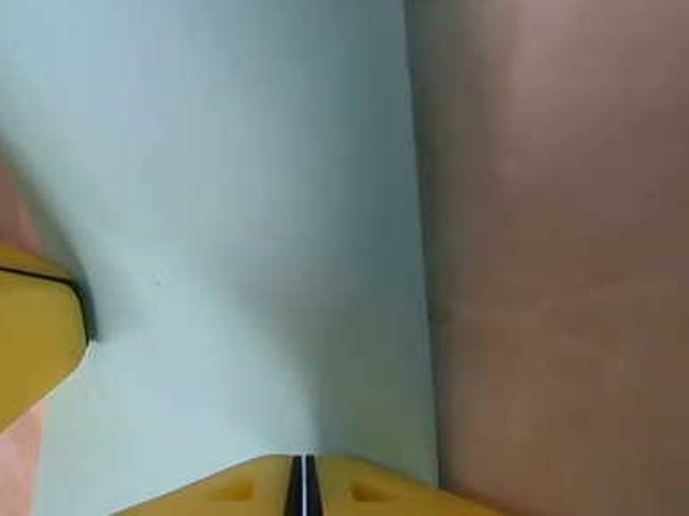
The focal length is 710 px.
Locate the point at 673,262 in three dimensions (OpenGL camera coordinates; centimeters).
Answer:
(2.8, 0.0, -6.2)

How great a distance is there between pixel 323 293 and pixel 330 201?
12 millimetres

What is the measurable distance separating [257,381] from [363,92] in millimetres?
46

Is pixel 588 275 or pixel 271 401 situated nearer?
pixel 588 275

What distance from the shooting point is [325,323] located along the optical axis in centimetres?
9.0

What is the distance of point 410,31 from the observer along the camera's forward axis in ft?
0.241

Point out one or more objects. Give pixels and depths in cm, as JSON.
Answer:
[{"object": "paper", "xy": [192, 51], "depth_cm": 9.3}]

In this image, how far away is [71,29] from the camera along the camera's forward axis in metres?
0.113

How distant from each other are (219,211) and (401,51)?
0.037 meters

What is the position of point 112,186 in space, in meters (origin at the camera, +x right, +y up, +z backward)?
(-0.039, 0.012, -0.116)

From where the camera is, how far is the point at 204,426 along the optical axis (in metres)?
0.114

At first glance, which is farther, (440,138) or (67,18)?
(67,18)

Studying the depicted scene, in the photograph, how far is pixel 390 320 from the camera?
0.271 feet

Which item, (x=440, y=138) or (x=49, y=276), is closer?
(x=440, y=138)

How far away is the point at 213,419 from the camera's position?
0.112 m

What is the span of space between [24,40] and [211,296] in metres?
0.064

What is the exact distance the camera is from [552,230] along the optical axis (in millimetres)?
69

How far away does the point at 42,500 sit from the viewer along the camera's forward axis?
0.170m
